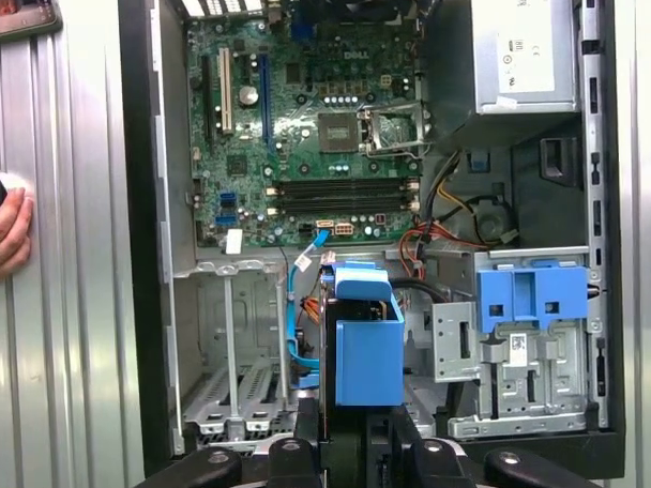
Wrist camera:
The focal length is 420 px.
**Question:** Estimate how far from the lens the spot at pixel x=395, y=222 is.
**Answer:** Estimated at 46.0 centimetres.

**Question:** Could you estimate how far the disk @ x=365, y=349 is from the camera?
**Answer:** About 12.6 centimetres.

**Question:** If I'm looking through this camera, how far away is the spot at pixel x=104, y=18?
**Answer:** Close to 47.2 centimetres.

**Question:** How much more depth does the spot at pixel x=285, y=78 have than the spot at pixel x=427, y=283?
**Answer:** 6.7 centimetres more distance.

**Question:** How far does the spot at pixel x=104, y=18 sit from the disk @ x=365, y=349?
**Answer:** Close to 51.5 centimetres.

**Question:** Please report the distance between the lens and the spot at pixel x=305, y=315.
**Answer:** About 46.2 centimetres from the camera.

